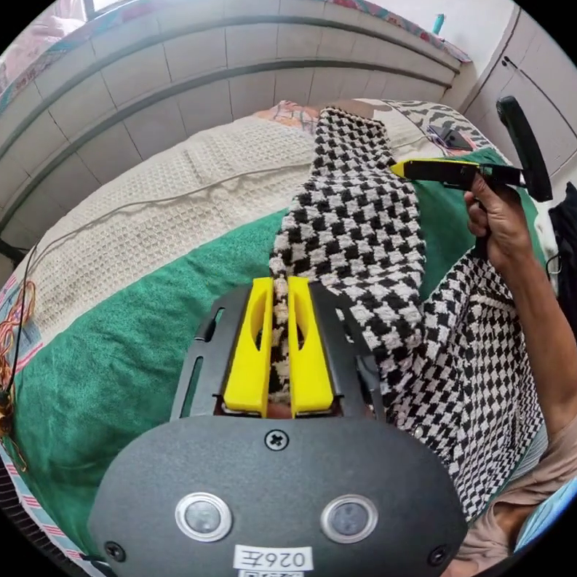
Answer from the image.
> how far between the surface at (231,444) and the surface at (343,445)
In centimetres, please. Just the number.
3.0
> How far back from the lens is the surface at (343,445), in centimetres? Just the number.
4.5
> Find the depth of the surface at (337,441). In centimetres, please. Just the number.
4.6
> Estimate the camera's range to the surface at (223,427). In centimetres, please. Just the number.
4.8
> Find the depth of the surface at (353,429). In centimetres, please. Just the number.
4.8
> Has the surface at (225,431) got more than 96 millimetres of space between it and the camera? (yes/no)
No
